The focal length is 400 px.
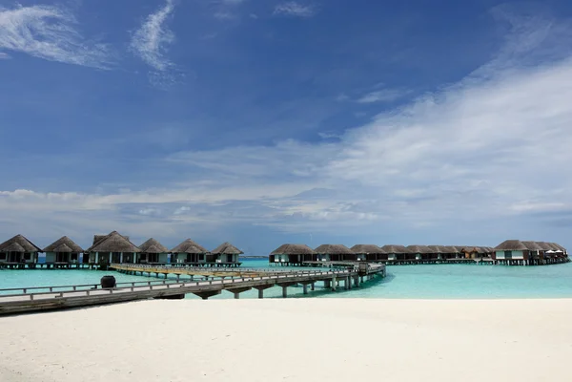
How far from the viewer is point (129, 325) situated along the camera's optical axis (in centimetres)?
1523

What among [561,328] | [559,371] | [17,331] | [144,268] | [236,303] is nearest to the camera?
[559,371]

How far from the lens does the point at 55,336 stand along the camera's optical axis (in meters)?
13.2

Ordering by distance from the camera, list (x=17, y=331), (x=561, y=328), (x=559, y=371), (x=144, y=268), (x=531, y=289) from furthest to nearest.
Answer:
(x=144, y=268)
(x=531, y=289)
(x=561, y=328)
(x=17, y=331)
(x=559, y=371)

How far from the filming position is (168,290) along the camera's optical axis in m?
23.3

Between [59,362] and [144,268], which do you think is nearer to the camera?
[59,362]

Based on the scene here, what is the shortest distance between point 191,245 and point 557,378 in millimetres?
67895

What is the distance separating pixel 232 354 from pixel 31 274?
5598 cm

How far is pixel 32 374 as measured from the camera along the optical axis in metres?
9.41

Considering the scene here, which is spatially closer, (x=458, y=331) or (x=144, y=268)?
(x=458, y=331)

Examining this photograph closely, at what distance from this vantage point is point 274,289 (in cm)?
3803

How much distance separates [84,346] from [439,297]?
93.2ft

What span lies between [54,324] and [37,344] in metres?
3.16

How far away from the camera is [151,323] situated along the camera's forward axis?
15.8 m

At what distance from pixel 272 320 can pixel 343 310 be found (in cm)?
543

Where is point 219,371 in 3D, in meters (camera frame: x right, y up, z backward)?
(-1.62, -4.41, -9.72)

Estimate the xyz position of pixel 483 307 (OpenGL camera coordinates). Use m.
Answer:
(11.32, -6.63, -22.77)

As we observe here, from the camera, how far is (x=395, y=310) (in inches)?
818

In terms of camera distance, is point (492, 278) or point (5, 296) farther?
point (492, 278)

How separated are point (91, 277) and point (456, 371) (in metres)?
50.7

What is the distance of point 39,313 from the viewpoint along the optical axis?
17.3m

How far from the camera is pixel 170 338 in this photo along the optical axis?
13219 mm

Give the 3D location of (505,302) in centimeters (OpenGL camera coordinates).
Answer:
(1410, -713, -2553)
